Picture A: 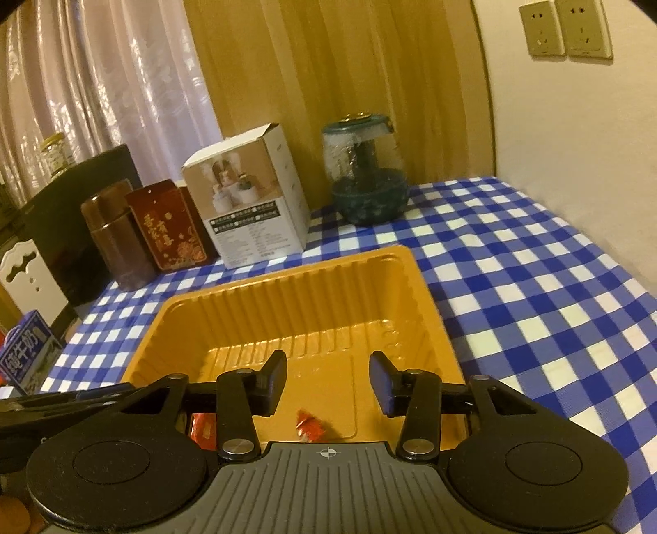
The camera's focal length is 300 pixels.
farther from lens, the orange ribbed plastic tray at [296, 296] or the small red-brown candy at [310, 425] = the orange ribbed plastic tray
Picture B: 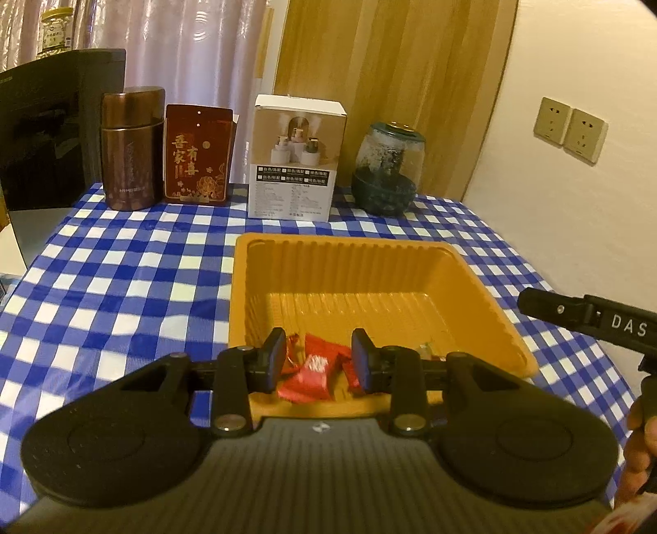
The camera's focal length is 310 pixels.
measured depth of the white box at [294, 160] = 44.2 cm
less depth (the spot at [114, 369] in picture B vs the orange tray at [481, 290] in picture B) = the spot at [114, 369] in picture B
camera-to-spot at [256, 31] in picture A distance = 37.7 cm
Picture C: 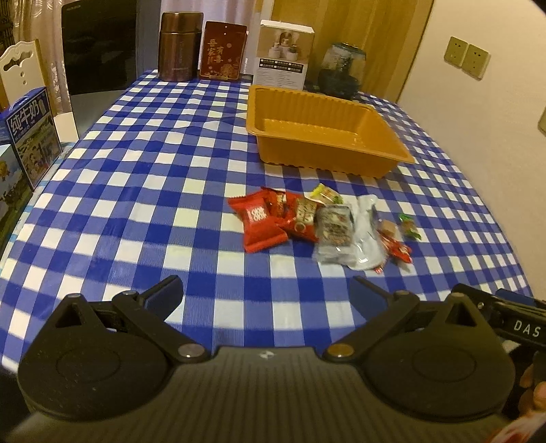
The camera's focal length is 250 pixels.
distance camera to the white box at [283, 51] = 53.6 cm
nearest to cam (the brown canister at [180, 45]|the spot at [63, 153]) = the brown canister at [180, 45]
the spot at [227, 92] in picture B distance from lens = 116.6 cm
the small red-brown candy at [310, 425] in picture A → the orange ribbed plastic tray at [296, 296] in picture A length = 13.2 cm
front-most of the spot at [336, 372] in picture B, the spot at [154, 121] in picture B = the spot at [336, 372] in picture B
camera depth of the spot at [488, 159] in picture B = 64.6 cm
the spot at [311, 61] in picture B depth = 47.4 cm
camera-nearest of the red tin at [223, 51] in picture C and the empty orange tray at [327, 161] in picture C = the empty orange tray
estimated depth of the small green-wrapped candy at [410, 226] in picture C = 32.8 cm
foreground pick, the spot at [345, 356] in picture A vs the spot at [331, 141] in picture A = the spot at [345, 356] in picture A
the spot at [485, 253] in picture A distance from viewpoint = 35.2 cm
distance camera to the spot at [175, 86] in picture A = 108.1 cm
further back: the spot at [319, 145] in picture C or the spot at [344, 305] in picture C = the spot at [319, 145] in picture C
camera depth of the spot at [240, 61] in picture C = 58.1 cm
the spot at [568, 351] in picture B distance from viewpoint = 33.8 cm
